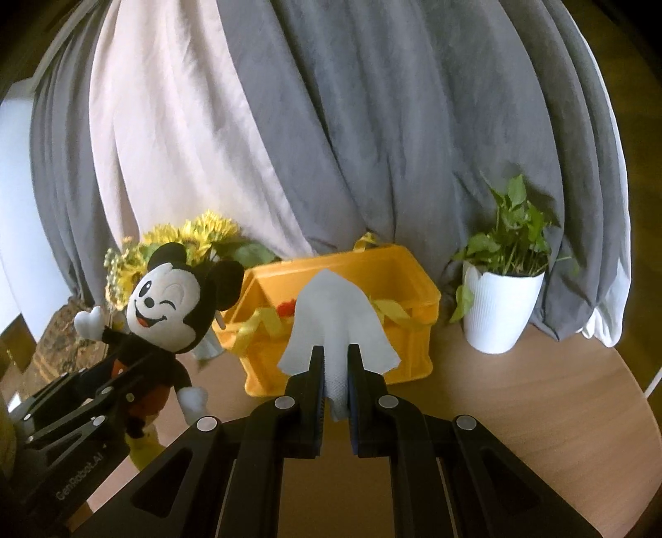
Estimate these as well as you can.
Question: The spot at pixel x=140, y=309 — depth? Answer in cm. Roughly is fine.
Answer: 12 cm

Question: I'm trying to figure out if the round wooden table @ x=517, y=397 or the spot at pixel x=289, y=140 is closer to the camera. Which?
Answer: the round wooden table @ x=517, y=397

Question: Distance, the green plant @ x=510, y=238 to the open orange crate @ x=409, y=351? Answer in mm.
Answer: 210 mm

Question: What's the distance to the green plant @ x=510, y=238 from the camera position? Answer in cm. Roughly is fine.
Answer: 28 cm

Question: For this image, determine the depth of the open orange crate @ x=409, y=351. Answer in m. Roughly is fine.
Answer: 0.32 m

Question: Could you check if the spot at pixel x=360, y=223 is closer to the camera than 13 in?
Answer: no

